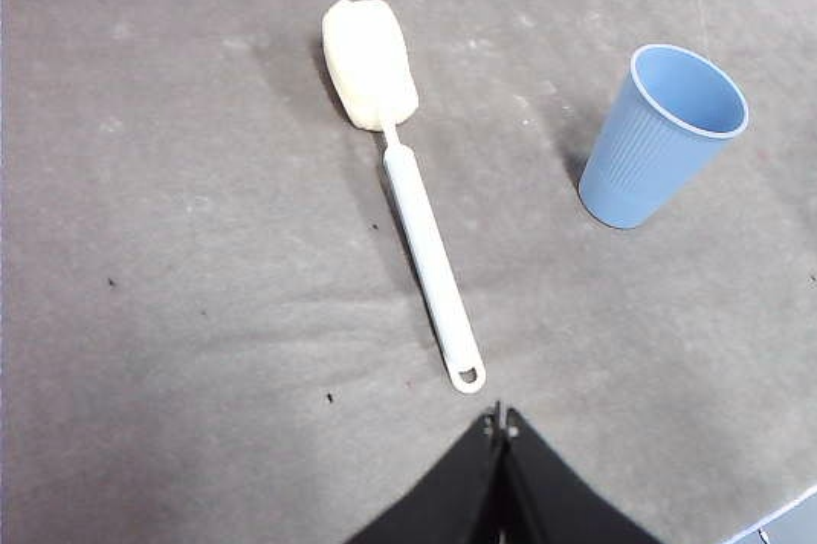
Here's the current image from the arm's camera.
Q: If a hook dragged the ribbed blue cup horizontally until it lined up with the picture's centre, would it move right or left?
A: left
Q: Is the ribbed blue cup neither right of the centre nor in the exact middle of the photo?
A: no
